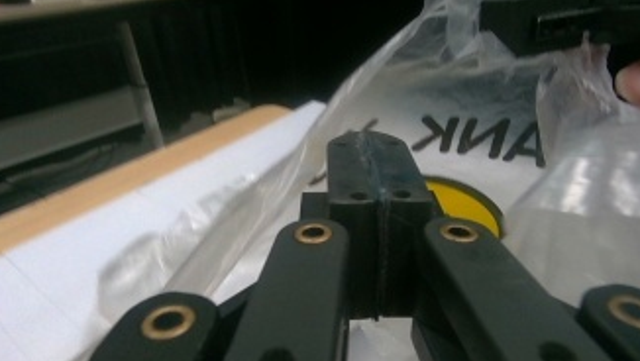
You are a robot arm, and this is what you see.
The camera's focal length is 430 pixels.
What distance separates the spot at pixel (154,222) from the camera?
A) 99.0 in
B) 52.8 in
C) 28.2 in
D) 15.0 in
D

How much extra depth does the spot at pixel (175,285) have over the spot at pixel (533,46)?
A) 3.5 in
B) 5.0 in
B

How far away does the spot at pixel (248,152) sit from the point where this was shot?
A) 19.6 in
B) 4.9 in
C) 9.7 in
A

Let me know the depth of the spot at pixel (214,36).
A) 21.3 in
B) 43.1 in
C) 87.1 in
C

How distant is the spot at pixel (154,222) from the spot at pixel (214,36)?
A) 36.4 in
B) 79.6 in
B

